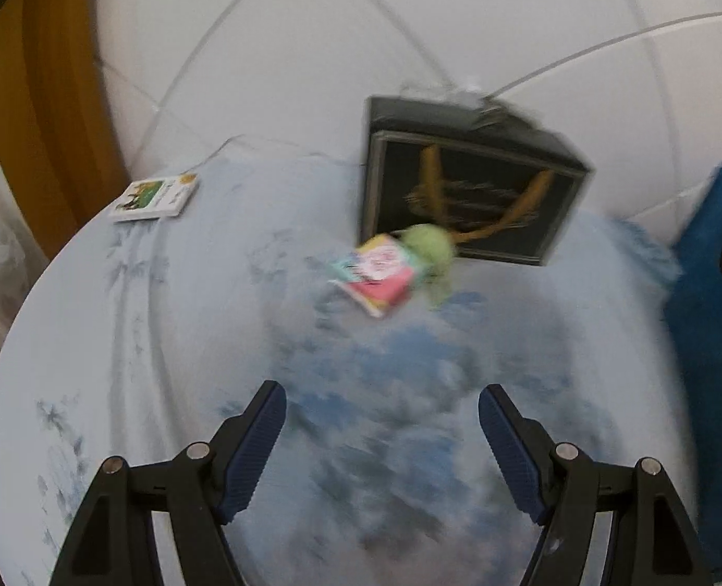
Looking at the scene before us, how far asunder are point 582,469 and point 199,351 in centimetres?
34.1

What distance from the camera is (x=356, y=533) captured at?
0.211 m

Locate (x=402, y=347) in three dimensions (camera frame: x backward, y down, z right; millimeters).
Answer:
(-330, 57, 43)

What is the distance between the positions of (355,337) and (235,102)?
1.571ft

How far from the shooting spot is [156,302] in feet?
1.135

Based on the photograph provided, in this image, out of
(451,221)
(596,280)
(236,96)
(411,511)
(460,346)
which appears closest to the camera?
(411,511)

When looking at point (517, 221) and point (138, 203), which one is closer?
point (517, 221)

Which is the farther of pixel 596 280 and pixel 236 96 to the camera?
pixel 236 96

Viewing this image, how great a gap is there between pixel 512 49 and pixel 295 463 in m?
0.625

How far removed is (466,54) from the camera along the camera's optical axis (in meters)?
0.385

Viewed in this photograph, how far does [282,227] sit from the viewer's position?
0.444 meters

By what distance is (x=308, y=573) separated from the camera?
18.3cm

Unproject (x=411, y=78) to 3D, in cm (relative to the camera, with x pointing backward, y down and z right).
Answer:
(-43.3, -34.9, 7.7)

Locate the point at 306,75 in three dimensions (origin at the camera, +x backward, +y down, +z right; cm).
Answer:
(-44.3, -36.4, -9.5)

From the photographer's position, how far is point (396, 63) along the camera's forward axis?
1.364 ft

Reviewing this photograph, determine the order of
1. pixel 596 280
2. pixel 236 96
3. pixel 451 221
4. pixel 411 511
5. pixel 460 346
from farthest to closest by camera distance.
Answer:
pixel 236 96 > pixel 596 280 > pixel 451 221 > pixel 460 346 > pixel 411 511

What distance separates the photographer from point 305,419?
27.5cm

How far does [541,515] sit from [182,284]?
41.9 centimetres

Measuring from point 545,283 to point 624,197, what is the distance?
1.270 ft

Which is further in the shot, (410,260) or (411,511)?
(410,260)

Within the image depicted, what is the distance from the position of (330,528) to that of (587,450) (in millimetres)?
272

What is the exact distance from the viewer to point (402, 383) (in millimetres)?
304

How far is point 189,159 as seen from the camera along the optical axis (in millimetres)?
571
